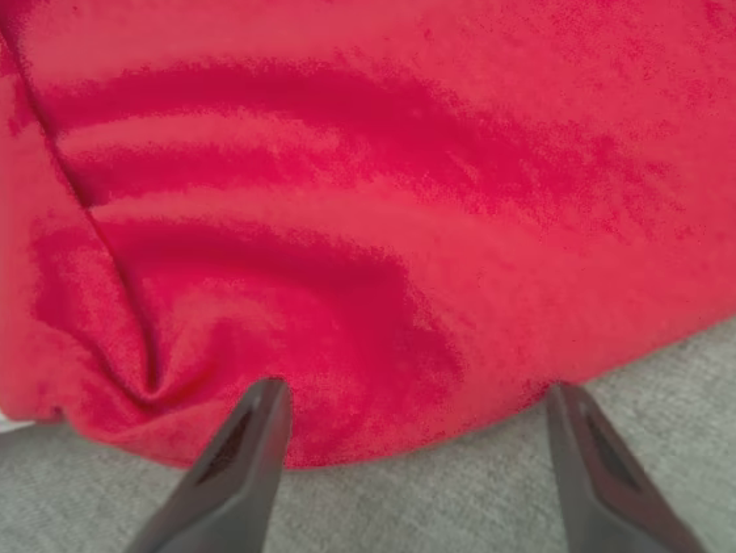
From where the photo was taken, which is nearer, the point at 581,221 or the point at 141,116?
the point at 581,221

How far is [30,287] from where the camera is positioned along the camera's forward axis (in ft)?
0.42

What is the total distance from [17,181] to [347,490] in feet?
0.31

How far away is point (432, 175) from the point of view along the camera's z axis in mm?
122

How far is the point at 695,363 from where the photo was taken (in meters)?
0.10

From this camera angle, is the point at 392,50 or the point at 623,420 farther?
the point at 392,50

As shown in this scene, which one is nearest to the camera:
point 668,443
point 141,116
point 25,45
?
point 668,443

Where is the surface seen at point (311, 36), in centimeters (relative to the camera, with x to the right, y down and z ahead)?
(-1.1, -4.7, 13.3)

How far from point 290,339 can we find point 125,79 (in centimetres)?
7.0

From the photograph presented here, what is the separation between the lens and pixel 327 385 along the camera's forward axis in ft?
0.38

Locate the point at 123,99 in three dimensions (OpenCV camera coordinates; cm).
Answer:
(-5.3, -3.9, 14.7)

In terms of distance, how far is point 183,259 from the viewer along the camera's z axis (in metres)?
0.13

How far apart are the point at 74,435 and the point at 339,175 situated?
0.08 m

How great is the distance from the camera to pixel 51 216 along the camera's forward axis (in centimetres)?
13.7

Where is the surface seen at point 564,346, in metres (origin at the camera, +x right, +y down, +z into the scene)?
(0.033, 0.012, 0.105)

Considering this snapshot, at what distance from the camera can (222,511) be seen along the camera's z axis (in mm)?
76

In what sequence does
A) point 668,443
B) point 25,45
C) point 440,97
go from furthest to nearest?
point 25,45
point 440,97
point 668,443

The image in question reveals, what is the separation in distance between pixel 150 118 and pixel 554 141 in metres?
0.09

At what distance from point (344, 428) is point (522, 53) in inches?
2.98

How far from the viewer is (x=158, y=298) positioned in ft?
0.44

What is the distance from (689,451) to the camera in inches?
3.92

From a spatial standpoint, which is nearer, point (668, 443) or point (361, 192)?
point (668, 443)

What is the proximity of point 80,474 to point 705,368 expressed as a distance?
12.5 centimetres
